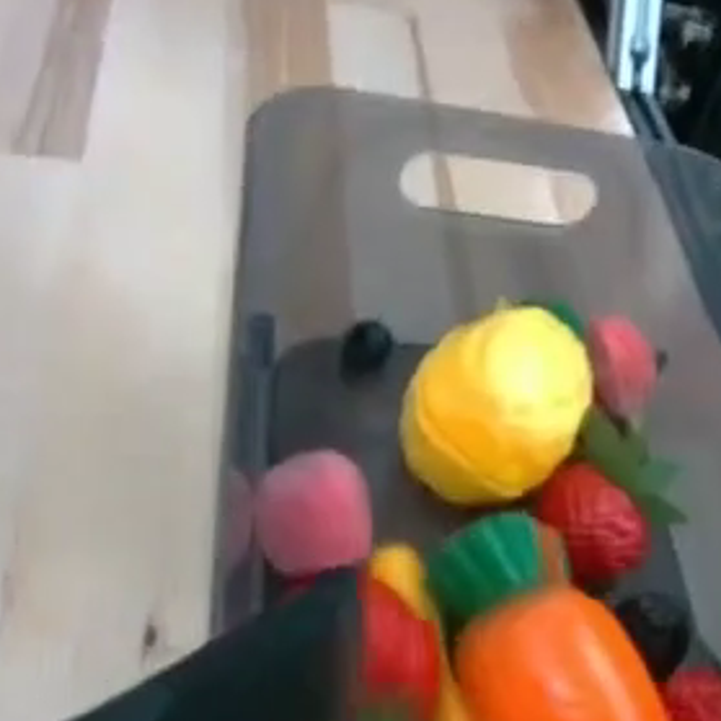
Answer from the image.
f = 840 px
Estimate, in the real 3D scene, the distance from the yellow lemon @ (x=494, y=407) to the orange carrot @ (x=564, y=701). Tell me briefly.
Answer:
About 3 inches.
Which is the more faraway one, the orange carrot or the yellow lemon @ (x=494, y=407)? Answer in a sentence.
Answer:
It would be the yellow lemon.
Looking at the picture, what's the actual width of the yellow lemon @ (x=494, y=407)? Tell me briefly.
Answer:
Around 2 inches across.
